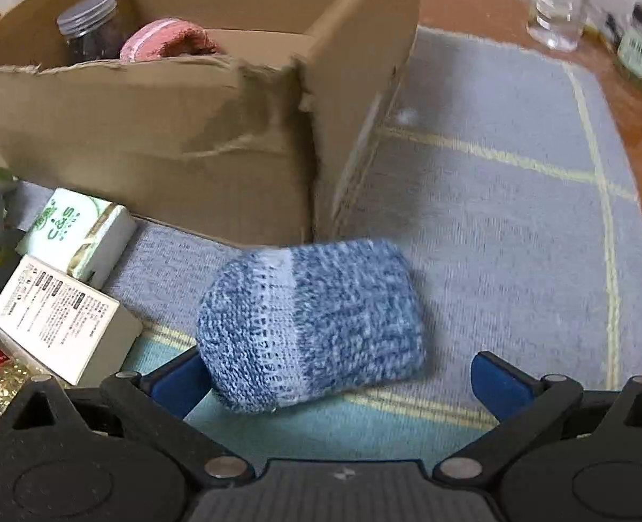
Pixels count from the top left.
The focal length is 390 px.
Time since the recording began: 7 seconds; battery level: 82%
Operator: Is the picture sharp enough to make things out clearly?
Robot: Yes, mostly clear
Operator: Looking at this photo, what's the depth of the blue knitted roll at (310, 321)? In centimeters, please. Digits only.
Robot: 12.2
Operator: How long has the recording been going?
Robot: 7 seconds
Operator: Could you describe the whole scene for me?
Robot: A table is covered with a grayish-blue cloth with pale yellow lines, and a worn cardboard box holding a jar and a pinkish-red textile item sits at the back. Small printed cartons lie on the left, and clear glass or plastic containers stand at the upper right. In front, the gripper's two jaws are open near a blue knitted bundle with a pale stripe.
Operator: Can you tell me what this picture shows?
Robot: A black gripper with blue pads is facing a blue knitted bundle on a checked cloth, with an open cardboard box and small packages nearby.
